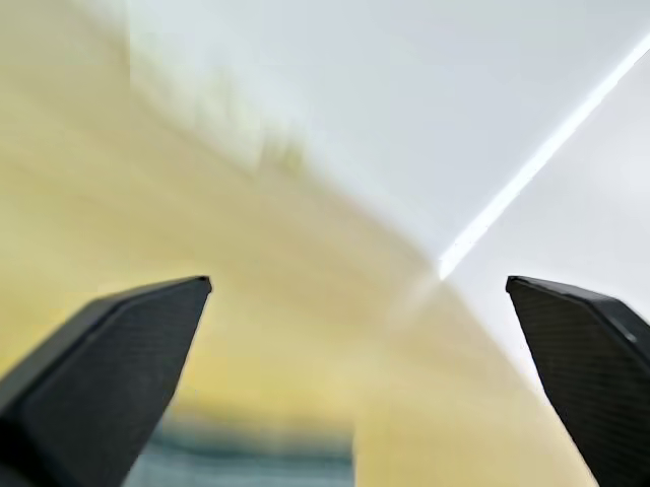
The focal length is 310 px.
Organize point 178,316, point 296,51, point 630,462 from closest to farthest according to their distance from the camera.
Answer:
point 630,462, point 178,316, point 296,51

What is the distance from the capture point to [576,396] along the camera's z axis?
70 millimetres

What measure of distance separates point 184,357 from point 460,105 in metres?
0.741

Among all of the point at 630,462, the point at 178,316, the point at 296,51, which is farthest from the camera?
the point at 296,51

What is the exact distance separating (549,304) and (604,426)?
1.10 inches

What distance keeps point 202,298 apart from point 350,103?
1.971ft

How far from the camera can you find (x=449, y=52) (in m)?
0.594

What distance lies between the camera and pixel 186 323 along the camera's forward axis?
0.287ft

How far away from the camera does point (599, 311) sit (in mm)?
63

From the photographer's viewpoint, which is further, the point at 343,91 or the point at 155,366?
the point at 343,91

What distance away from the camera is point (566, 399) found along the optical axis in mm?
74

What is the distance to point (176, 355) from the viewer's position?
0.081 meters

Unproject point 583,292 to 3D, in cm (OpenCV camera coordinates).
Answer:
(5.8, 0.8, 7.1)

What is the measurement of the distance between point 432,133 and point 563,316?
2.260 ft

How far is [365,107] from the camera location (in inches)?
24.04

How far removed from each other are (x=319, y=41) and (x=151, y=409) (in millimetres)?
629

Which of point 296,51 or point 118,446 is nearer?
point 118,446

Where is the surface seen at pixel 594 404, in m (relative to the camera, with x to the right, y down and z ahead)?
(0.056, 0.031, 0.065)

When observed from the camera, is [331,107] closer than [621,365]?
No

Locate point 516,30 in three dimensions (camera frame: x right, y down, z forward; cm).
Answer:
(36.1, -45.1, 60.1)

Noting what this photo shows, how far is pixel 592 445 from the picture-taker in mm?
65

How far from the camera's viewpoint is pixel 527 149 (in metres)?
0.737

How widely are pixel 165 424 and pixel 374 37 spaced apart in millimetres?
645
